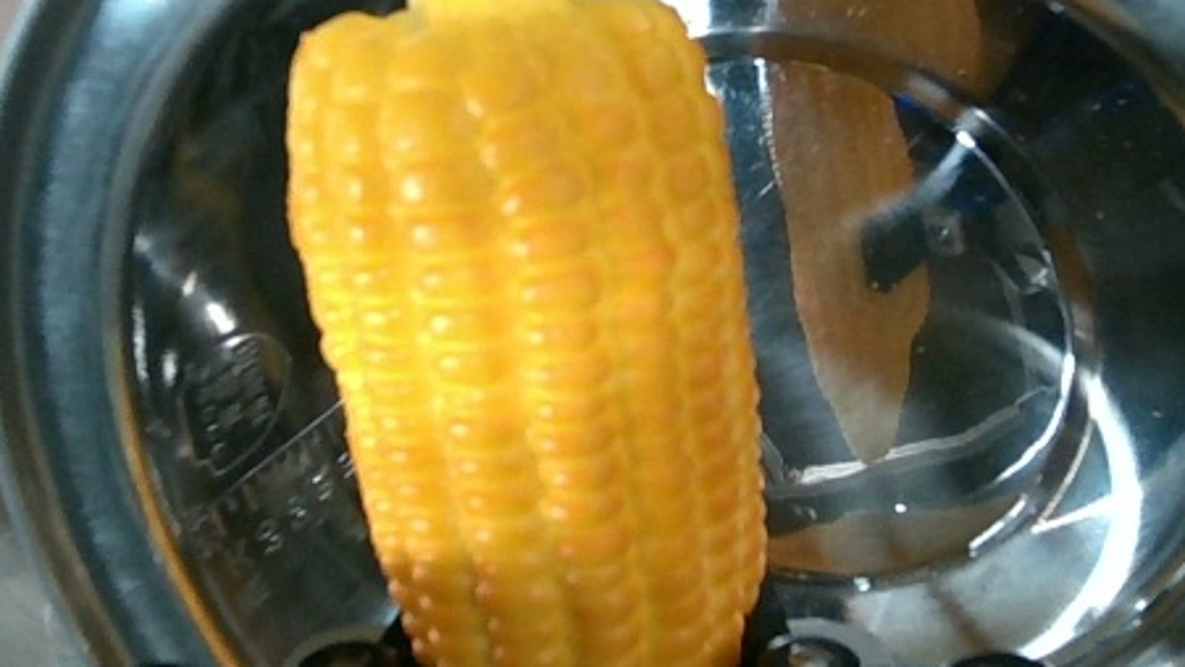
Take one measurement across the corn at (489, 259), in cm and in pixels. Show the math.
Real size ≈ 4.3 cm
Opposite edges: (307, 280), (736, 233)
Apparent size = √((736 − 307)² + (280 − 233)²) = 432 px
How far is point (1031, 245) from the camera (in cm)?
20.6
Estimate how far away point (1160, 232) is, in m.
0.194
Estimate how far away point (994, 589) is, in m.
0.220
